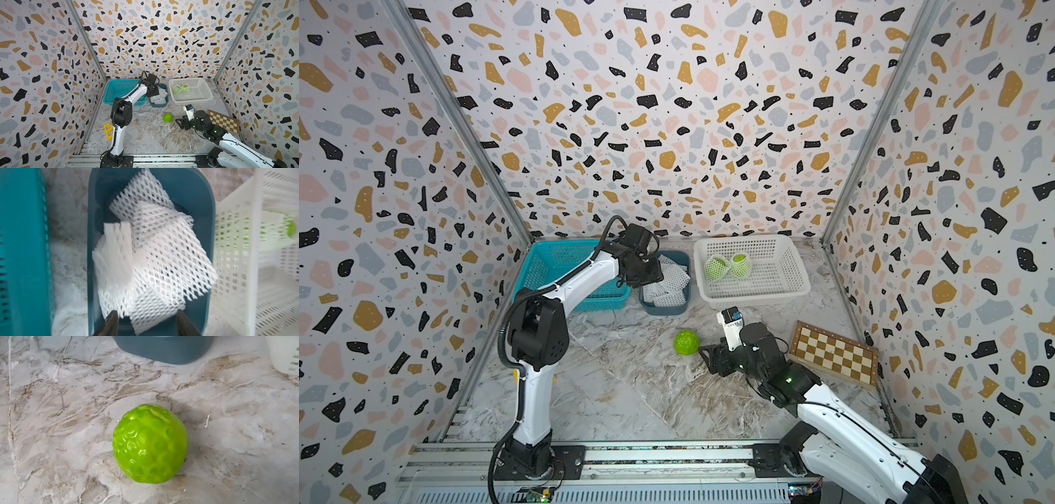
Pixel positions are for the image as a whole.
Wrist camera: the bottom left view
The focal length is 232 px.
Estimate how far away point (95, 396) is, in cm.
33.1
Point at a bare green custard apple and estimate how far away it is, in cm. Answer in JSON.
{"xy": [150, 444], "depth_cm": 20.1}
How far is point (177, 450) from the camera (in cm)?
20.7
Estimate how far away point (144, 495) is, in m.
0.25
